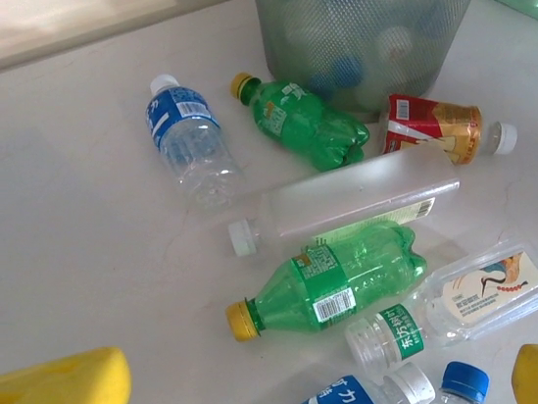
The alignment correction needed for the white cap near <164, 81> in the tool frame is 162 mm left and 31 mm up.
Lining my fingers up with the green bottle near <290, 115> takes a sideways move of 27 mm left.
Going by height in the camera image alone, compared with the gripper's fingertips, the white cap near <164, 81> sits higher.
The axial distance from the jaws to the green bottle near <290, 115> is 309 mm.
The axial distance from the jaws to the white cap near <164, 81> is 356 mm.
